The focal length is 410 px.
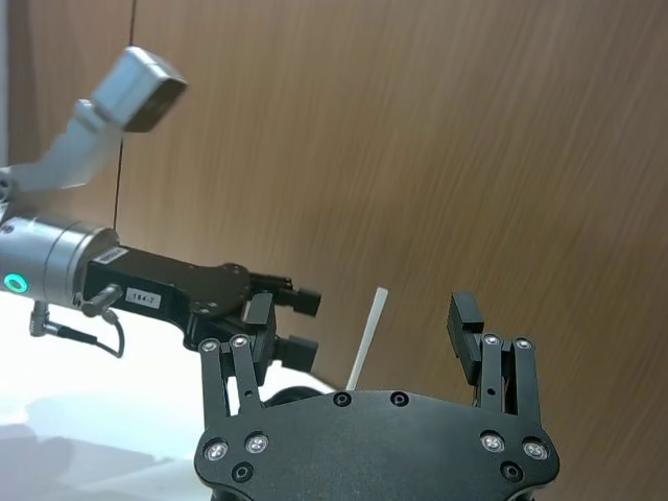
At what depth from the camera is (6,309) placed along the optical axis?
0.509 metres

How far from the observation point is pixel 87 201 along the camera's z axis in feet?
2.584

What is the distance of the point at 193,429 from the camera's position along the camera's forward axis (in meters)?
0.413

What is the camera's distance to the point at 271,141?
0.506 m

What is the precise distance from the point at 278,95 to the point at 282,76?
22 mm

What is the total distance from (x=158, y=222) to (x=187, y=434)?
0.359 meters

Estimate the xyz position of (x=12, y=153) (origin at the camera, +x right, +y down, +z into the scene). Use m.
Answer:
(-0.869, -0.257, 1.088)

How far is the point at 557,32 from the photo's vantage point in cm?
34.1

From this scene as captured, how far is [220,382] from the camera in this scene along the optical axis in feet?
0.462

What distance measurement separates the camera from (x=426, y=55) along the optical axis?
0.400 metres

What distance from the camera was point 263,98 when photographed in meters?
0.504

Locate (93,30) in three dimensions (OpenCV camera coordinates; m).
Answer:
(-0.480, -0.433, 0.802)

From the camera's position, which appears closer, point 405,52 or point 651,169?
point 651,169

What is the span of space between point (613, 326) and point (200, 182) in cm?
51.4

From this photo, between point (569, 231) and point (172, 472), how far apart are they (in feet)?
1.348

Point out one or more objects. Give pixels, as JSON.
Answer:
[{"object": "straw", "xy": [367, 336]}]

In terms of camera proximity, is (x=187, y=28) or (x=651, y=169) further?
(x=187, y=28)

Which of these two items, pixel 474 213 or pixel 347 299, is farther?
pixel 347 299
